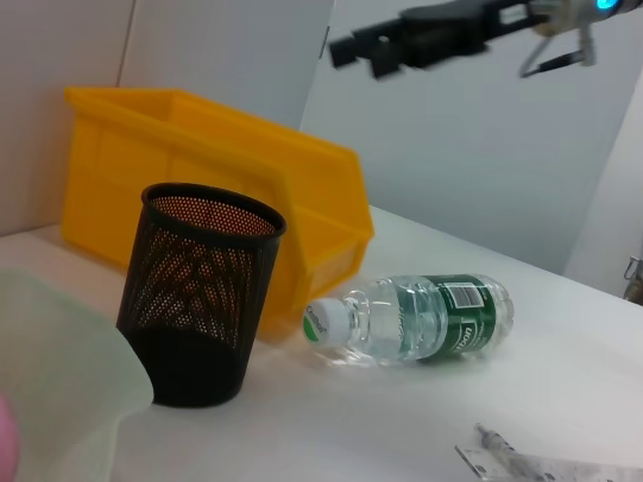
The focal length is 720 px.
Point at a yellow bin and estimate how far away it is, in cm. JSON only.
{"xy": [123, 167], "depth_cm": 52.2}
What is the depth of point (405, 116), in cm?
96.0
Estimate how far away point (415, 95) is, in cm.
95.2
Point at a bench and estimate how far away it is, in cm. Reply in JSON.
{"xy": [615, 386], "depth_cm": 58.8}
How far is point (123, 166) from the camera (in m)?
0.522
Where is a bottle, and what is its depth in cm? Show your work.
Location: (414, 317)
Edges: (404, 277), (412, 358)
Size in the image = sqrt((412 - 404)^2 + (358 - 277)^2) = 81 px
Physical size: about 5.7 cm
Depth = focal length * physical size / size in the image = 720 * 5.7 / 81 = 50.7 cm
